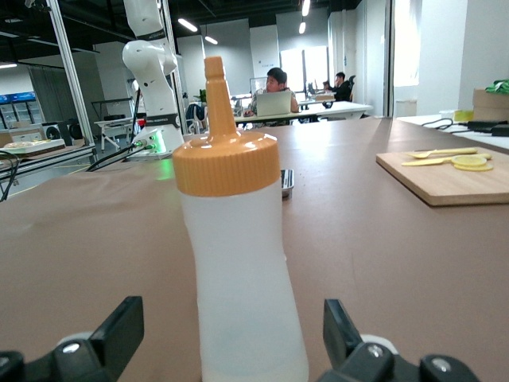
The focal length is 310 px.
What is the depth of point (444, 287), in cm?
27.1
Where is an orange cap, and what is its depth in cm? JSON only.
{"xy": [228, 162], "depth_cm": 13.0}
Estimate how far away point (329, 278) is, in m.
0.303
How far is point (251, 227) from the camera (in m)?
0.141
